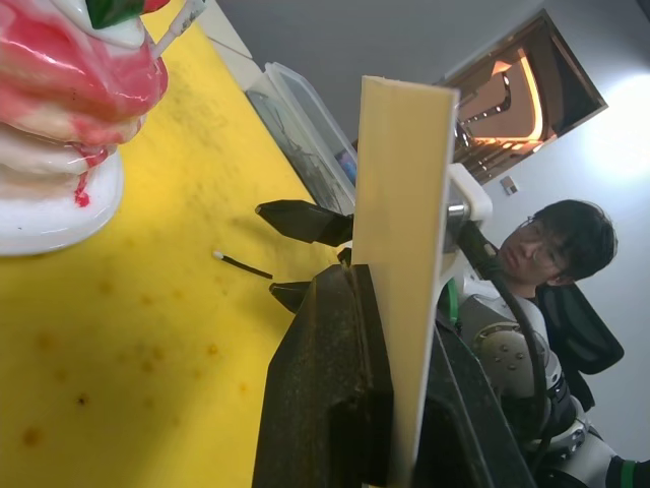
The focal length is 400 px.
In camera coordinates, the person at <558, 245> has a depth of 90.6 centimeters.
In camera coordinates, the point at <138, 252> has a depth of 17.7 centimeters.
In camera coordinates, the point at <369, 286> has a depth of 7.5 centimeters.
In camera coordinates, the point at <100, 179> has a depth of 16.1 centimeters.
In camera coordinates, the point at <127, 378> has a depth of 14.0 centimeters.
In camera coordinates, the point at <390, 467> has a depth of 6.1 centimeters.
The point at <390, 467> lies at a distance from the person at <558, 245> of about 99.2 centimeters.
